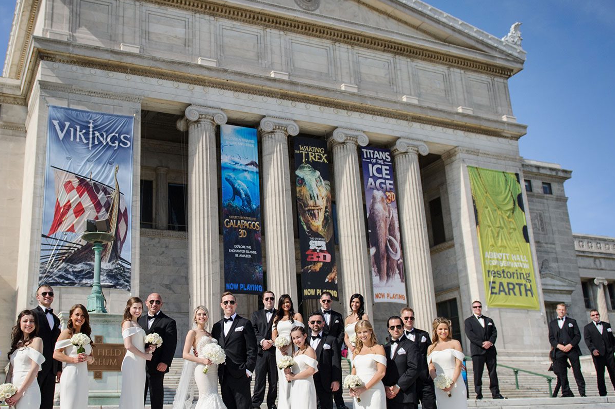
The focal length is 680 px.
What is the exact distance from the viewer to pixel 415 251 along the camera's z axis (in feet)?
84.6

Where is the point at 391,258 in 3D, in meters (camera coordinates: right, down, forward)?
(3.01, 1.96, 25.01)

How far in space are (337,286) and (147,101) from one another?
934cm

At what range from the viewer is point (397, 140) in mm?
27139

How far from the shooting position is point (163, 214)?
1031 inches

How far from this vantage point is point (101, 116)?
844 inches

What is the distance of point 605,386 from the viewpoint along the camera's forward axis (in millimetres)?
17015

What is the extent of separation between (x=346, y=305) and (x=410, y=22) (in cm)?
1246

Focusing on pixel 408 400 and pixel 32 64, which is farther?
pixel 32 64

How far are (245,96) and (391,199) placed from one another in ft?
22.1

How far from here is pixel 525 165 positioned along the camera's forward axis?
33594mm

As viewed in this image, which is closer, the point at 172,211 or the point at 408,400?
the point at 408,400

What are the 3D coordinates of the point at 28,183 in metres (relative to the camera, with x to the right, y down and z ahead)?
(-8.88, -0.70, 20.79)

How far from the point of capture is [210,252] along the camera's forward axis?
21789 mm

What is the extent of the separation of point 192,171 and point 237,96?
3.43 metres

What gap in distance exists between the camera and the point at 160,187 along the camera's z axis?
26.8 metres

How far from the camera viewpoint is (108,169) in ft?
68.7

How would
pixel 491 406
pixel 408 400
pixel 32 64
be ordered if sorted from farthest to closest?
pixel 32 64 > pixel 491 406 > pixel 408 400

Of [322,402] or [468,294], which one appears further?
[468,294]

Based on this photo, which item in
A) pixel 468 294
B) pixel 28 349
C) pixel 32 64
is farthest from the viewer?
pixel 468 294

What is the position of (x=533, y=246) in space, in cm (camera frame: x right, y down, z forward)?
(891, 169, 2814)

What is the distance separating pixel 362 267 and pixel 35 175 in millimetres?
11579

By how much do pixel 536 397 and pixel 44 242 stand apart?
45.5 feet
